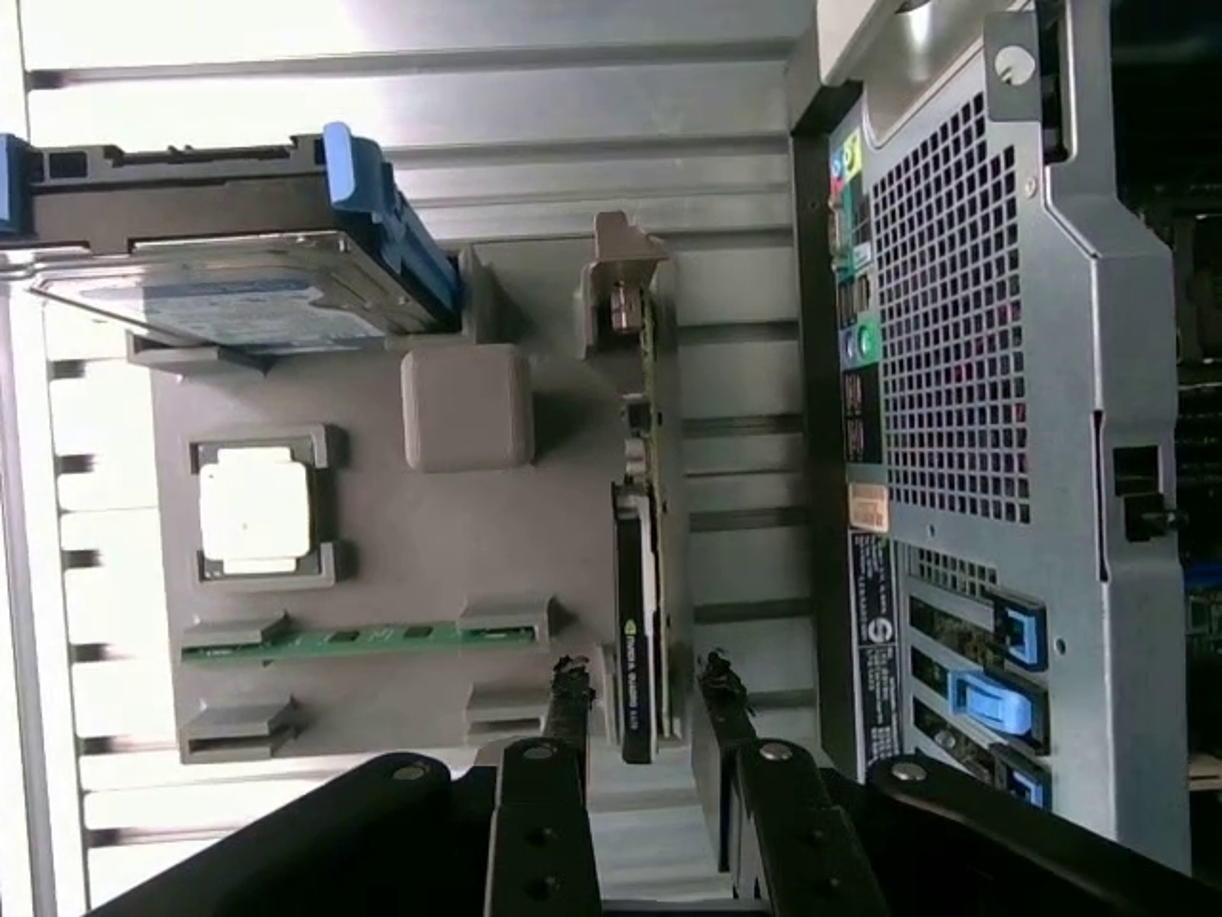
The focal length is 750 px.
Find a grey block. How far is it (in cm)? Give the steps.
Position in the image: (468, 409)
Endpoints: (403, 410), (530, 405)
Span in the image = √((530 − 403)² + (410 − 405)²) = 127 px
Real span ≈ 2.9 cm
Distance = focal length × real span ÷ span in the image = 750 × 2.9 ÷ 127 = 17.1 cm
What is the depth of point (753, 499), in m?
0.323
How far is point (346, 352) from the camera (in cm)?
30.9
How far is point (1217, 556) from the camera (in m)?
0.308
